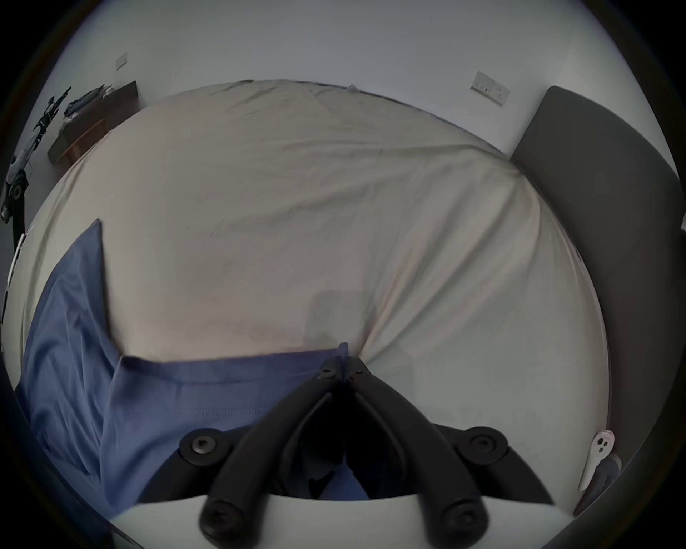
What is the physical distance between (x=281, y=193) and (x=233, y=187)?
53 mm

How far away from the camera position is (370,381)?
0.270ft

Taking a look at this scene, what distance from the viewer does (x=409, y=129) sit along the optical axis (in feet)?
1.117

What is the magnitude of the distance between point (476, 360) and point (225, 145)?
14.57 inches

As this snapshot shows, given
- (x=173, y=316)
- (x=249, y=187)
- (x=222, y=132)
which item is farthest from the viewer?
(x=222, y=132)

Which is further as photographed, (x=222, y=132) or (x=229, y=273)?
(x=222, y=132)

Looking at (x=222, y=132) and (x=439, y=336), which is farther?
(x=222, y=132)

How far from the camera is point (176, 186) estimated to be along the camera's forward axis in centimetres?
16.5

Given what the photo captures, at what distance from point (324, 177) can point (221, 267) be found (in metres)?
0.135

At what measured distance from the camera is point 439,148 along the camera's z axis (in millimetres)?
313

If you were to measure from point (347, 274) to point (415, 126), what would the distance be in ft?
1.440

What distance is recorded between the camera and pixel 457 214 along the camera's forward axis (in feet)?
0.663

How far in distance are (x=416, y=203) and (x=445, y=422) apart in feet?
0.650

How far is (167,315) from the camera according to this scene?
0.105 metres

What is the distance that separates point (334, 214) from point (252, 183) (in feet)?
0.301

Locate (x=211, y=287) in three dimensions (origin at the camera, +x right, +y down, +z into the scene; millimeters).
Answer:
(-91, 8, 121)

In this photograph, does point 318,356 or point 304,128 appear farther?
point 304,128

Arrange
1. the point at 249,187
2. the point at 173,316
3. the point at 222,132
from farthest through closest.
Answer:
the point at 222,132 → the point at 249,187 → the point at 173,316

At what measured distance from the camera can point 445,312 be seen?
138 mm

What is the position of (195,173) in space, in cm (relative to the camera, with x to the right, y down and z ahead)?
(-17.3, -11.9, 17.8)

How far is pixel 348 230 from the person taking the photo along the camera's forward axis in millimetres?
163

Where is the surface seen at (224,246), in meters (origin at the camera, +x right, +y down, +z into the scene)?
(-0.091, -0.022, 0.138)

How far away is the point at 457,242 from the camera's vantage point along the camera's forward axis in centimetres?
17.8
